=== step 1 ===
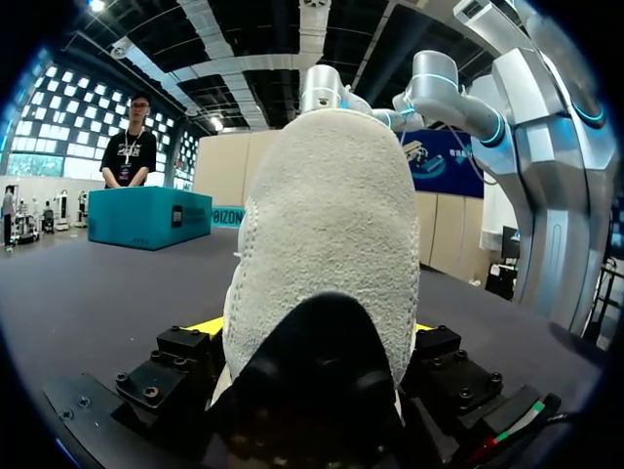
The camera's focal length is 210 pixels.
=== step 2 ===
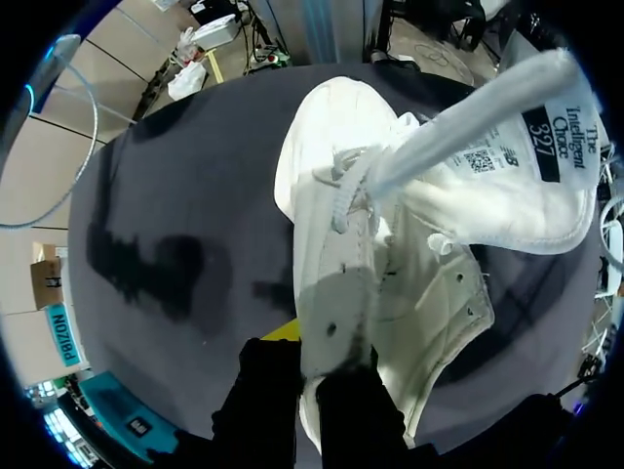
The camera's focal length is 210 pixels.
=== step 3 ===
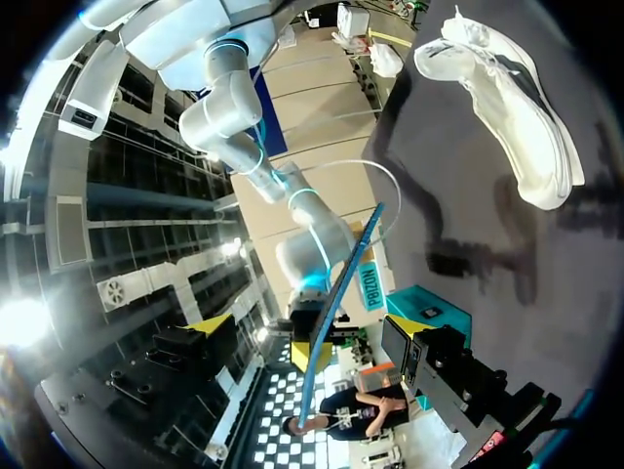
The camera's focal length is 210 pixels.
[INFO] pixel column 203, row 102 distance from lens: 0.32 metres
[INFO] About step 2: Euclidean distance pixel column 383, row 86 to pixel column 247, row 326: 0.32 metres
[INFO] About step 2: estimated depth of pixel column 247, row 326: 0.20 metres
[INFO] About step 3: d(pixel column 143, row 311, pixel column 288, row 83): 5.34 metres
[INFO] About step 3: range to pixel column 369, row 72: 1.74 metres
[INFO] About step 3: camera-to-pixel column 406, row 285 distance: 0.85 metres
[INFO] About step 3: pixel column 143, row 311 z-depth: 3.46 metres
